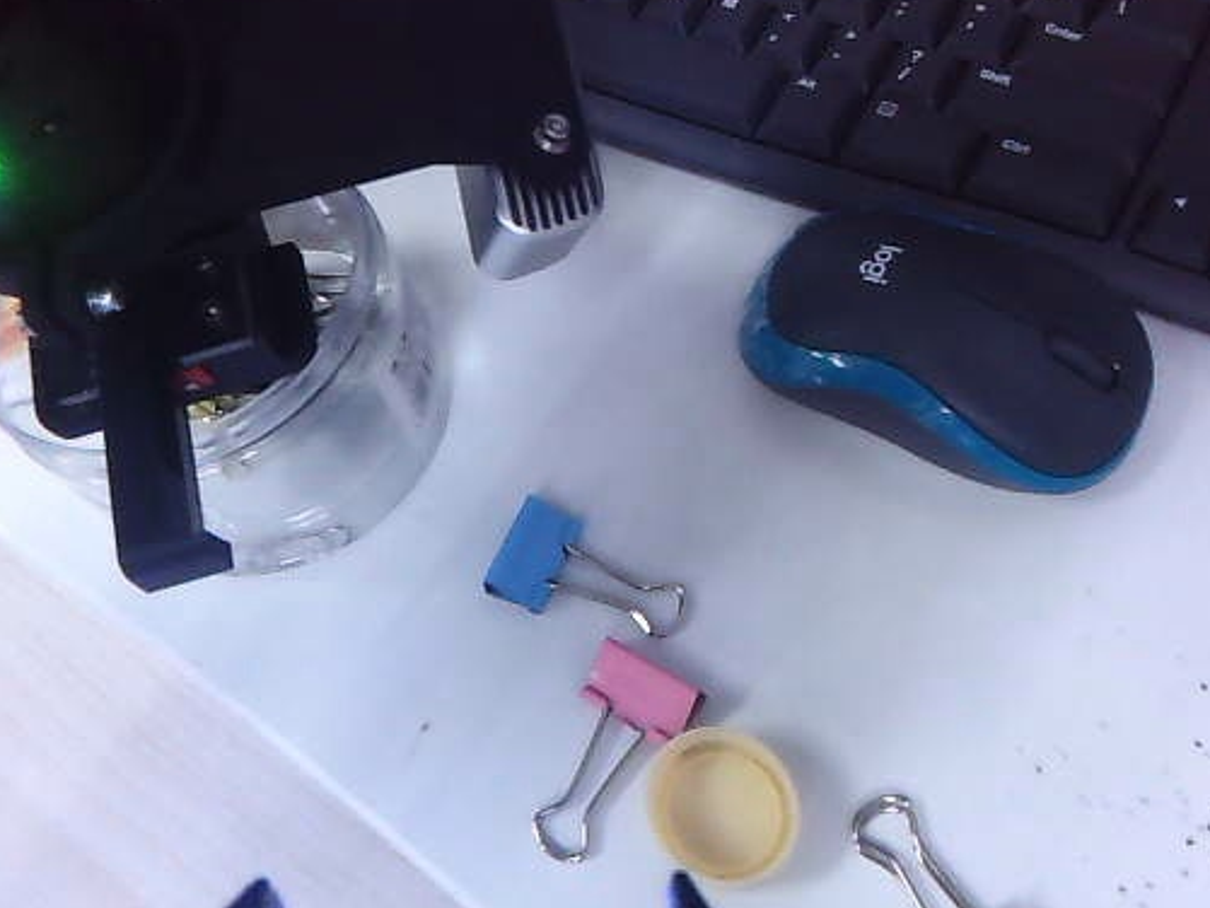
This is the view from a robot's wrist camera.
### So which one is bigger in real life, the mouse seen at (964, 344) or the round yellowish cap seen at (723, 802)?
the mouse

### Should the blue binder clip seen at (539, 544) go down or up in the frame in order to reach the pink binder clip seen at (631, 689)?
down

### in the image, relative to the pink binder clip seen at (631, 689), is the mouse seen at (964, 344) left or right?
right

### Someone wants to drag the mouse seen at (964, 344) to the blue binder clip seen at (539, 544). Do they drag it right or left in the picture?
left

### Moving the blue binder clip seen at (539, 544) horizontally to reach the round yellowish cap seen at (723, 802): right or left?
right

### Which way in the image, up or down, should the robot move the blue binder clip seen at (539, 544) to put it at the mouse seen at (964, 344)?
up

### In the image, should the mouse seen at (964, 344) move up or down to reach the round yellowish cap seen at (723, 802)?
down

